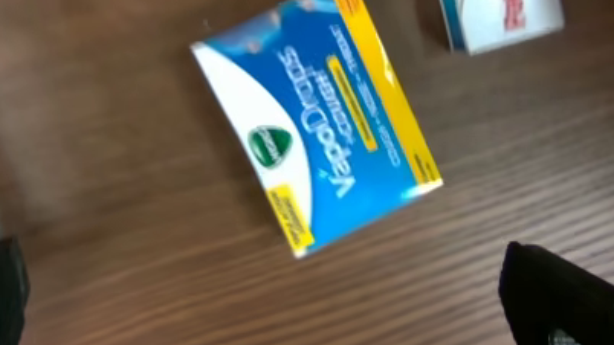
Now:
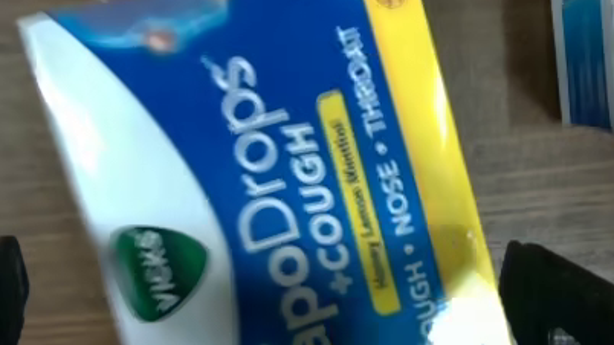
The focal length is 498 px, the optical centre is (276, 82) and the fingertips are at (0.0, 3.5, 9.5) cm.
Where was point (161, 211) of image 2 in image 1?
[266, 119]
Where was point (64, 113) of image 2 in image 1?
[217, 85]
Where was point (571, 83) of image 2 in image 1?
[450, 30]
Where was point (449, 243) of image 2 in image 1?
[395, 115]
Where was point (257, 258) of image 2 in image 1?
[312, 134]
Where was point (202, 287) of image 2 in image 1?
[290, 150]
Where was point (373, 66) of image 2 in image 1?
[348, 41]
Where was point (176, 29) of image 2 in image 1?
[259, 40]
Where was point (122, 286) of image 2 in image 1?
[256, 155]
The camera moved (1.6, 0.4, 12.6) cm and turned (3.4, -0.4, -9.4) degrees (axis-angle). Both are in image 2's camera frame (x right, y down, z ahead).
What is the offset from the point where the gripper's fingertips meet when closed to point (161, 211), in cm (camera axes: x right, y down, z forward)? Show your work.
In image 1: (266, 119)
Lens distortion: small
Corrected for the turn = (266, 119) rotated by (-3.4, 0.4, 9.4) degrees = (261, 147)
Shift in x = 261 - 161 = 100 px
Pixels from centre = 261 - 276 = -15 px
Depth = (focal length * move right - pixels from centre * move ahead) / shift = (498 * 1.6 - (-15) * 12.6) / 100 = (796.8 - (-189)) / 100 = 985.8 / 100 = 9.9 cm
Right of the camera = (x - centre x) * depth / focal length = (161 - 276) * 9.9 / 498 = -2.3 cm
Down from the camera = (y - centre y) * depth / focal length = (211 - 82) * 9.9 / 498 = 2.6 cm
Offset = (right, down, depth) - fingertips = (-2.3, 2.6, 9.9) - (0.0, 3.5, 9.5) = (-2.3, -0.9, 0.4) cm
Would the fingertips close on that exact spot? maybe
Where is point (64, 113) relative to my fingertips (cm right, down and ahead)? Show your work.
In image 1: (217, 85)
Lens distortion: small
Corrected for the turn = (217, 85) rotated by (-3.4, 0.4, 9.4) degrees = (218, 105)
Shift in x = 218 - 64 = 154 px
Pixels from centre = 218 - 276 = -58 px
Depth = (focal length * move right - pixels from centre * move ahead) / shift = (498 * 1.6 - (-58) * 12.6) / 154 = (796.8 - (-730.8)) / 154 = 1527.6 / 154 = 9.9 cm
Right of the camera = (x - centre x) * depth / focal length = (64 - 276) * 9.9 / 498 = -4.2 cm
Down from the camera = (y - centre y) * depth / focal length = (113 - 82) * 9.9 / 498 = 0.6 cm
Offset = (right, down, depth) - fingertips = (-4.2, 0.6, 9.9) - (0.0, 3.5, 9.5) = (-4.2, -2.9, 0.4) cm
Would the fingertips close on that exact spot? no
